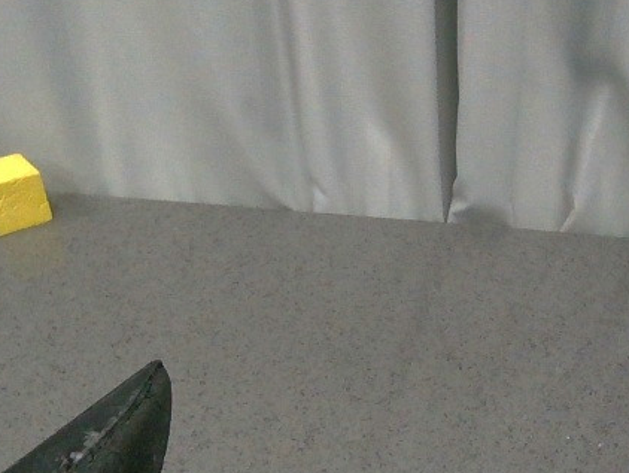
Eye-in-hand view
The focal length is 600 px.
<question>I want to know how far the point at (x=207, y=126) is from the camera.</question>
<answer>26.4 inches.</answer>
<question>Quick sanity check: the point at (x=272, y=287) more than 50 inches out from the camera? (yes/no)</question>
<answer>No.</answer>
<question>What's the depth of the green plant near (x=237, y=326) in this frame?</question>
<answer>The camera can't see the green plant from here.</answer>
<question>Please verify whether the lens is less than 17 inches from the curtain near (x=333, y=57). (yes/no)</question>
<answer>No.</answer>
